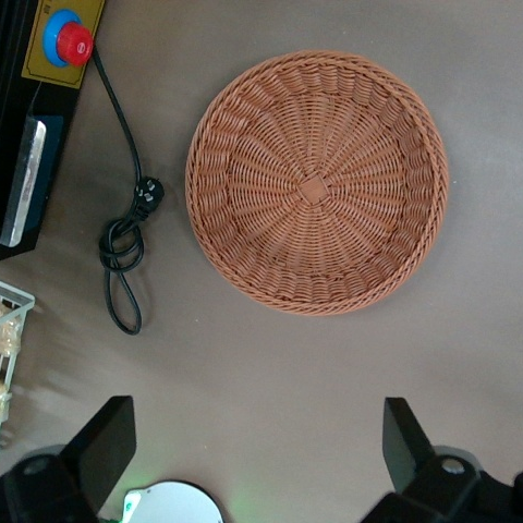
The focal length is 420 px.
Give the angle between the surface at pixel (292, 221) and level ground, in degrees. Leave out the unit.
1
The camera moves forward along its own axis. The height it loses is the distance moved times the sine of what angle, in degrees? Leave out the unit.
71
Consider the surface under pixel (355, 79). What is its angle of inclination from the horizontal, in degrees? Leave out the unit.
56
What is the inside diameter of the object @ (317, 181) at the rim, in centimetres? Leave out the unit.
27.4
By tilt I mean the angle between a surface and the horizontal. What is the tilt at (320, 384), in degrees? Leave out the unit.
0
